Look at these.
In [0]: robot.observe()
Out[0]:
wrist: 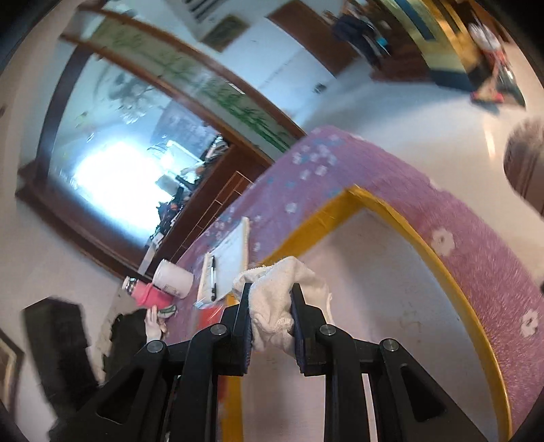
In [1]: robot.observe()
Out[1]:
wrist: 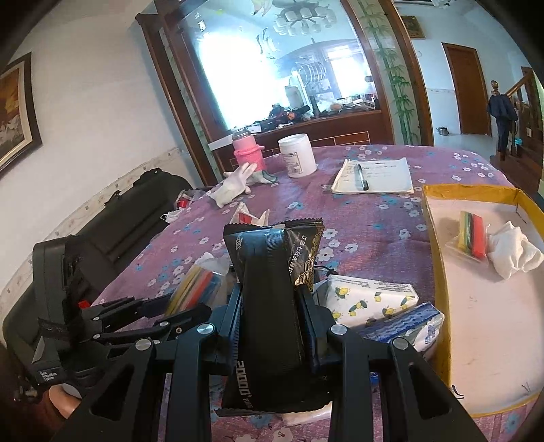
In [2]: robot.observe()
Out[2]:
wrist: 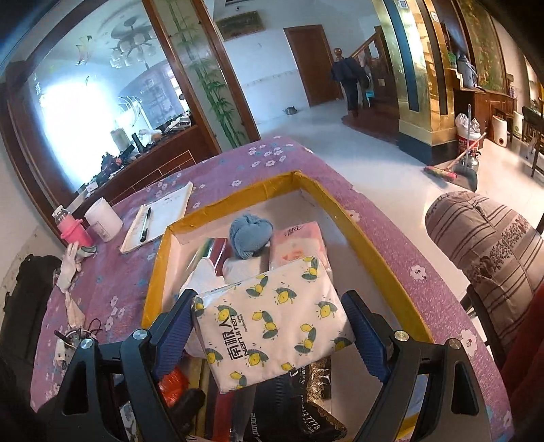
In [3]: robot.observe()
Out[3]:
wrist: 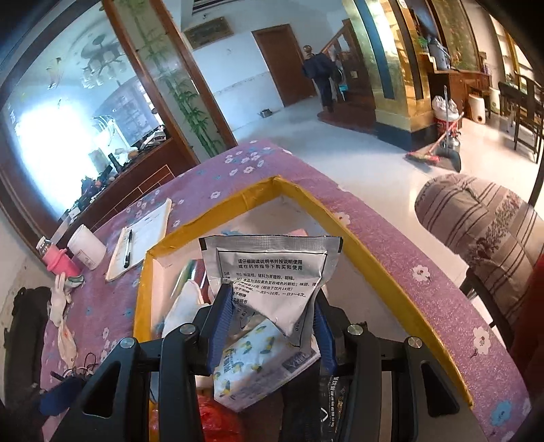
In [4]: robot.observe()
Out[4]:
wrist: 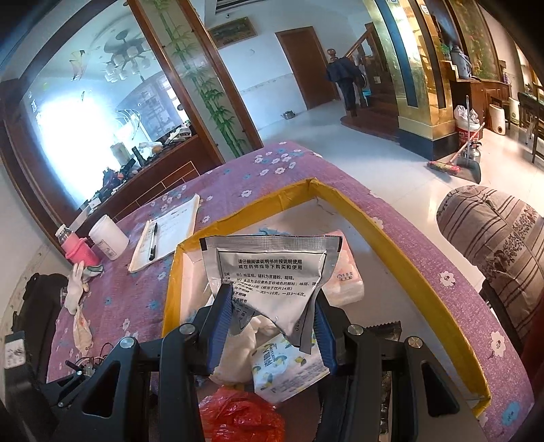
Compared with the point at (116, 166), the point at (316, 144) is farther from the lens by 1.3 m.
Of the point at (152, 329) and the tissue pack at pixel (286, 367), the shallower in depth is the tissue pack at pixel (286, 367).
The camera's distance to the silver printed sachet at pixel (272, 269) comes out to 0.1 m.
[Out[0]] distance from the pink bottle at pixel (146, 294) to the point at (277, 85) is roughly 4.2 m
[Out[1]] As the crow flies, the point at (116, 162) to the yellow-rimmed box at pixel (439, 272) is 1.8 m.
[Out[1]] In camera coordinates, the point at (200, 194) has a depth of 1.2 m.
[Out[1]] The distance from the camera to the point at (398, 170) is 0.4 m.
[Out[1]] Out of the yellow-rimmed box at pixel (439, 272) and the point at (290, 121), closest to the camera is the yellow-rimmed box at pixel (439, 272).
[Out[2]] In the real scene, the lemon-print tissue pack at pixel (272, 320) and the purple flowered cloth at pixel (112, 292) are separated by 0.4 m, point to point.
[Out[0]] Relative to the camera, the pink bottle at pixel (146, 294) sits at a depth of 0.6 m.
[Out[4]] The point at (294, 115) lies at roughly 4.0 m from the camera.
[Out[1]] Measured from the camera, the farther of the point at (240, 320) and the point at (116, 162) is the point at (116, 162).
